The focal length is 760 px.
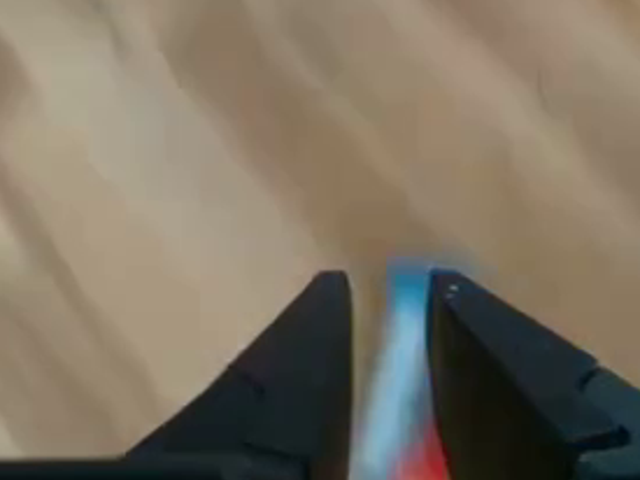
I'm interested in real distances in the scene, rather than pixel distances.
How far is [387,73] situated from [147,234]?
0.11 meters

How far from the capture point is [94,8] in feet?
0.99

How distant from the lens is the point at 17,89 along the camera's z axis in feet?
0.99

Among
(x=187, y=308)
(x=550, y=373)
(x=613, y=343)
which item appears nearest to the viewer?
(x=550, y=373)

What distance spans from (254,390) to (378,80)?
22.6cm

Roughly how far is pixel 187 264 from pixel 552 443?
22.9cm

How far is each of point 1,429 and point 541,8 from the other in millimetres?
253

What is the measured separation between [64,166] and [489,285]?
16.8 cm

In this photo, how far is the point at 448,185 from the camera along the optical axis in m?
0.27

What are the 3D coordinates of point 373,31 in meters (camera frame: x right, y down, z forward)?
(0.021, -0.080, 0.285)

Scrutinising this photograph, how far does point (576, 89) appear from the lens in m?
0.27

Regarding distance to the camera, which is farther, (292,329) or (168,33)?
(168,33)

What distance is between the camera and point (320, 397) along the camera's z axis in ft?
0.23

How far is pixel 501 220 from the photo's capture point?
0.880ft

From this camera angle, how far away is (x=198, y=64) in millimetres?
293

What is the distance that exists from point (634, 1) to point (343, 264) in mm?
145

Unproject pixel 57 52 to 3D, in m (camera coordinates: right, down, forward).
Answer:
(-0.107, -0.077, 0.302)

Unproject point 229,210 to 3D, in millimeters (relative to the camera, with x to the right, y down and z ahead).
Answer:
(-34, -11, 283)

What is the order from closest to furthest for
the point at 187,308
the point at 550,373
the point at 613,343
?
the point at 550,373 < the point at 613,343 < the point at 187,308

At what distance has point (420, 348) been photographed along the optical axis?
256 millimetres

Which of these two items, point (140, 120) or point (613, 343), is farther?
point (140, 120)

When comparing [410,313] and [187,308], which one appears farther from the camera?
[187,308]

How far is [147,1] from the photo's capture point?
0.30 meters
